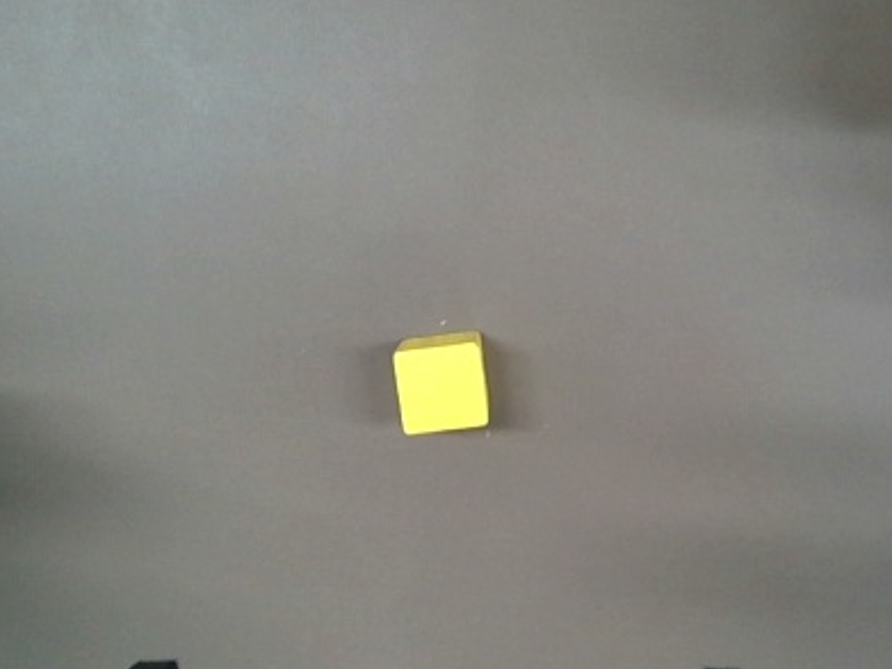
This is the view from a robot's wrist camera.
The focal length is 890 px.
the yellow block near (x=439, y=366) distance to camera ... 51 cm
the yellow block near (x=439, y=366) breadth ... 5 cm
